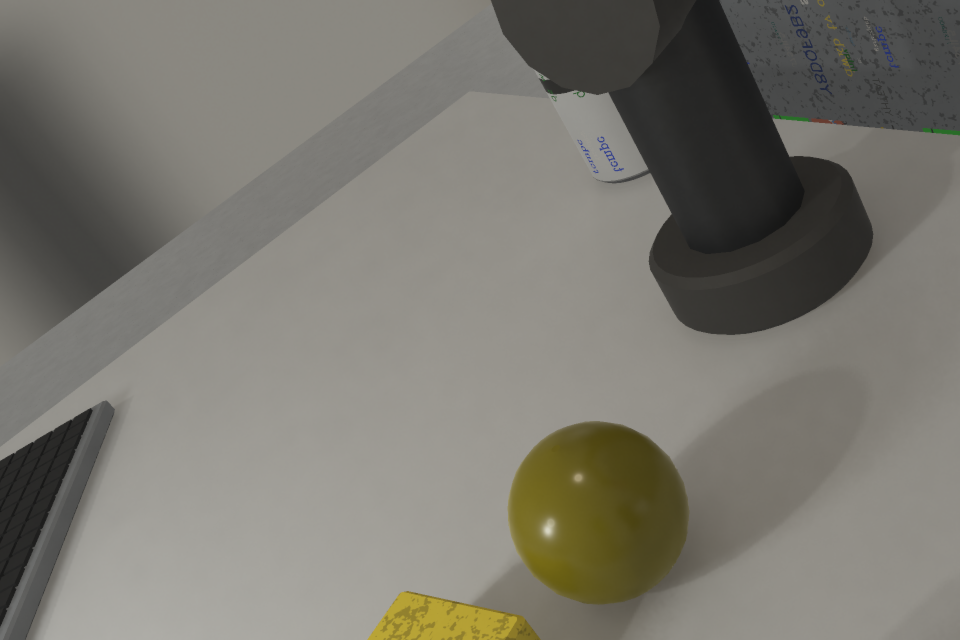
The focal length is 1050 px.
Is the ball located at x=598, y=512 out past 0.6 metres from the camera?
No

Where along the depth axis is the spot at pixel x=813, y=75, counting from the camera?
Approx. 1.027 metres

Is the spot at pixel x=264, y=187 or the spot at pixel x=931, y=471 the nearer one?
The spot at pixel x=931, y=471

